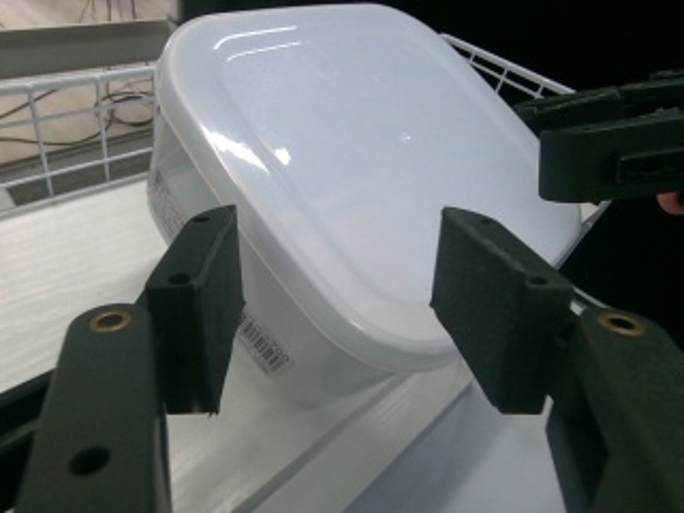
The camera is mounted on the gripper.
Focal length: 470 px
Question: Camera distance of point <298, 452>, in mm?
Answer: 325 millimetres.

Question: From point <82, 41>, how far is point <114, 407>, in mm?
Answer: 1673 millimetres.

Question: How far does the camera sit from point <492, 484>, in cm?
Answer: 36.4 centimetres.

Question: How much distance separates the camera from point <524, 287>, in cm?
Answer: 8.3 centimetres.

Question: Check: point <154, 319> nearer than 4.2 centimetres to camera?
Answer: No.

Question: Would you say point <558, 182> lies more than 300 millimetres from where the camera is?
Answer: No.

